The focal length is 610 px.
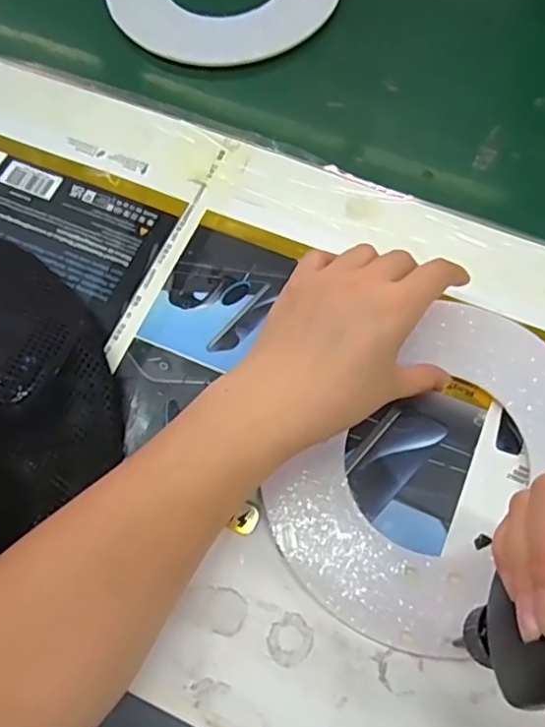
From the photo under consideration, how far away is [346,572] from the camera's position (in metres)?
0.322

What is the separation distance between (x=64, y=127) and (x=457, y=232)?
0.965 feet

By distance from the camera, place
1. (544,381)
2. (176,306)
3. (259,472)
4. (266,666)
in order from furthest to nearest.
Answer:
(176,306) > (544,381) > (266,666) > (259,472)

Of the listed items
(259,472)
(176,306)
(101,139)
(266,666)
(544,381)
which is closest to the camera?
(259,472)

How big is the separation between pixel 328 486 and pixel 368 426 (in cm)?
4.6

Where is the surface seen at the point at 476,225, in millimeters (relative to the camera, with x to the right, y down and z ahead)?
(138, -93, 401)

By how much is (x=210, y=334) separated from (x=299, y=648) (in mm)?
186

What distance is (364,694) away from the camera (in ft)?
1.020

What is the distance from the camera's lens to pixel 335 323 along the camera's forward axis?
29.5 centimetres

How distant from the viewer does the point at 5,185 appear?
0.434 m

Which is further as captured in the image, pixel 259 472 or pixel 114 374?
pixel 114 374

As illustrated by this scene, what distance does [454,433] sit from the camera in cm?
35.4

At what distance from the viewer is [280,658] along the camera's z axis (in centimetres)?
31.9

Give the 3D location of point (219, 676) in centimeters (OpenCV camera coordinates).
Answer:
(-2.7, 16.0, 31.7)

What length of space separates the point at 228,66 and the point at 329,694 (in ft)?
1.410

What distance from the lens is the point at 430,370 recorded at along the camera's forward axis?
34.1cm

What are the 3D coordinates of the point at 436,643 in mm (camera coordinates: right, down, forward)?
(83, 142, 309)

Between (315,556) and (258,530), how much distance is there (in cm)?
3.6

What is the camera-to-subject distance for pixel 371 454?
1.158ft

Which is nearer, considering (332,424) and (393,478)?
(332,424)

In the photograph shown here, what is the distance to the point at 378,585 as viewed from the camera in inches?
12.56

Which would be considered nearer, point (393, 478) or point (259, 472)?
point (259, 472)

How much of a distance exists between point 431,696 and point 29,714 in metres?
0.189
